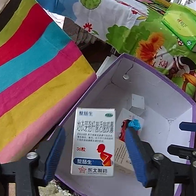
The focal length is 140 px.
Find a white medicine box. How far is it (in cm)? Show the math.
Location: (93, 143)
Edges: (73, 140), (115, 143)
Span in the image = √((115 − 73)² + (143 − 140)²) = 42 px
Physical span ≈ 3.0 cm
Depth = focal length × physical span / span in the image = 140 × 3.0 / 42 = 10.0 cm
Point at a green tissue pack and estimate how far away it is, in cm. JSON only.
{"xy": [185, 26], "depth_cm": 26.5}
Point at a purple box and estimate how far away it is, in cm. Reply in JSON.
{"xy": [182, 96], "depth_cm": 31.6}
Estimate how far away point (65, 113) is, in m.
0.224
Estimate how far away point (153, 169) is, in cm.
6.3
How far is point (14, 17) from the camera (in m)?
0.271
